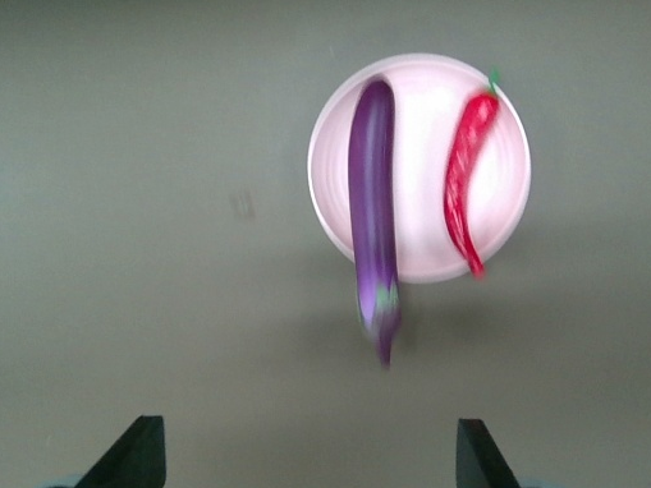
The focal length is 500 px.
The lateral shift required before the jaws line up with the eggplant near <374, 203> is 3.5 cm right.
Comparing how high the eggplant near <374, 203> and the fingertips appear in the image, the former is higher.
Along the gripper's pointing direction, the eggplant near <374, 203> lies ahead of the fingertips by 26.3 cm.
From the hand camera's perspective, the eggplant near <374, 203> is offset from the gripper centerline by 7.1 cm up.
